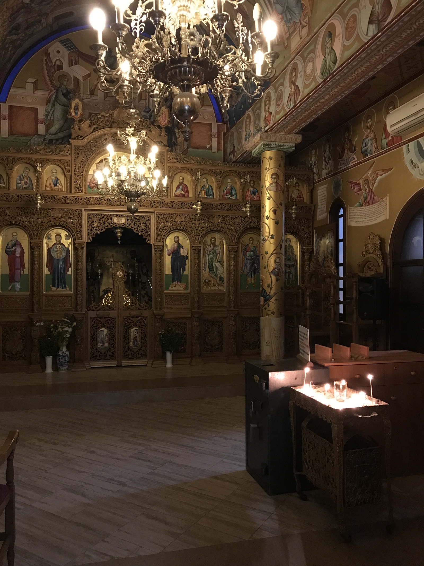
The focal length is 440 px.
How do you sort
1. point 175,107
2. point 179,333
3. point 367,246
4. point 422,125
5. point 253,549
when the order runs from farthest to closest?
point 179,333 → point 367,246 → point 422,125 → point 175,107 → point 253,549

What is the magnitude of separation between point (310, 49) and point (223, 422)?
5.29 metres

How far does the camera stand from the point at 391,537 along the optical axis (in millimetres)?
3207

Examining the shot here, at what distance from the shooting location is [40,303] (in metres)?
8.90

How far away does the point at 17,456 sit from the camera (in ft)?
15.6

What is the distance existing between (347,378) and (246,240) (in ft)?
20.4

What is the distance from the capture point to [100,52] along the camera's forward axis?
3.78 metres

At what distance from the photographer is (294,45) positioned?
6.74 metres

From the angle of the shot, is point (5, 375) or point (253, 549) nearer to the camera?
point (253, 549)

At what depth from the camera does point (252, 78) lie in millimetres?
4902

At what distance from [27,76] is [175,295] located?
6117mm

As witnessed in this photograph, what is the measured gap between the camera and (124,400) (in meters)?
6.96

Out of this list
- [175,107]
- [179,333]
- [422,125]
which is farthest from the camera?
[179,333]

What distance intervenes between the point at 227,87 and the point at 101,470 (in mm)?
4077

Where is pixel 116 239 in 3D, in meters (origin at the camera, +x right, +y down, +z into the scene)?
(-2.43, -1.11, 11.27)

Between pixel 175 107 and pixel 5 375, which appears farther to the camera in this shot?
pixel 5 375

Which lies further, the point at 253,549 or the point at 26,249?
the point at 26,249

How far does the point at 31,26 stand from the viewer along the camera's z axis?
9156mm

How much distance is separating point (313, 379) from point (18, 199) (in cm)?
718

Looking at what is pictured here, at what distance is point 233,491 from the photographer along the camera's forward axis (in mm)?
3967

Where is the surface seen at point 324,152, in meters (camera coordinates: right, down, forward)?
(2.44, -2.84, 9.62)

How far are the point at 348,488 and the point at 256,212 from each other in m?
7.31

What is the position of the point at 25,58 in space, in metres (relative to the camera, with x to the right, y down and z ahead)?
(-4.27, -5.13, 10.09)
